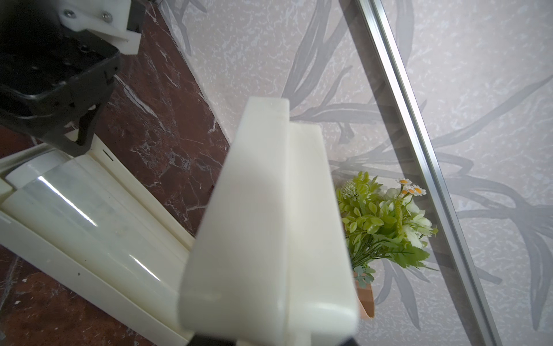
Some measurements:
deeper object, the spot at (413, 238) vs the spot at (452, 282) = The spot at (452, 282)
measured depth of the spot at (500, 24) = 0.32 metres
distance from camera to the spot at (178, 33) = 0.50 metres
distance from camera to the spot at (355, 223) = 0.36 metres
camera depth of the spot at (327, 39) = 0.41 metres
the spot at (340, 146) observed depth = 0.47 metres
